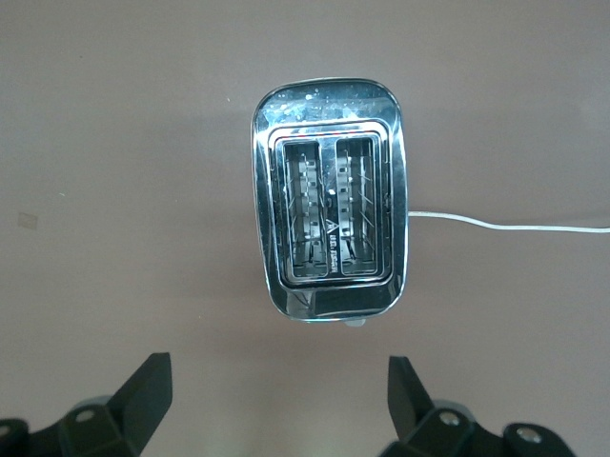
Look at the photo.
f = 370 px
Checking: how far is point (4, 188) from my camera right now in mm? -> 558 mm
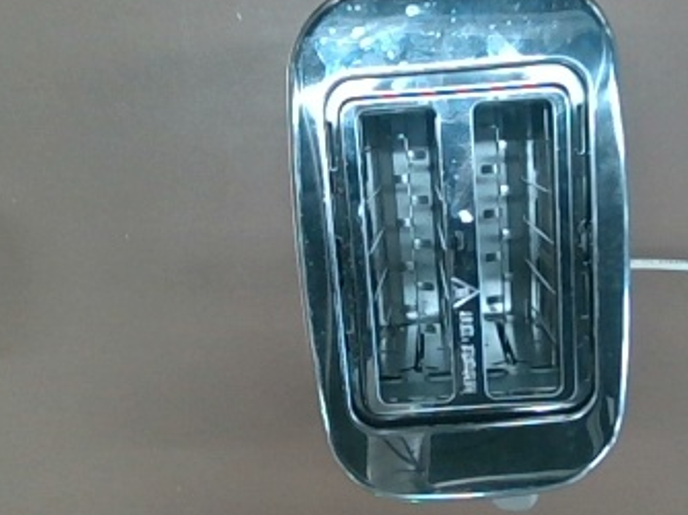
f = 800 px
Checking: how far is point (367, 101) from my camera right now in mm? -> 361 mm
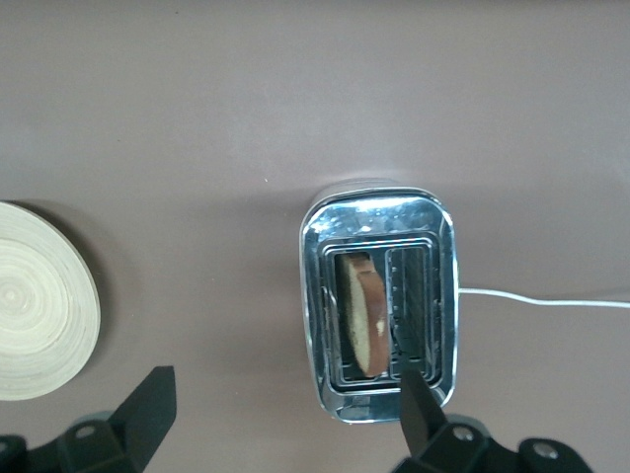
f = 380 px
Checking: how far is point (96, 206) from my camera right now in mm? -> 563 mm
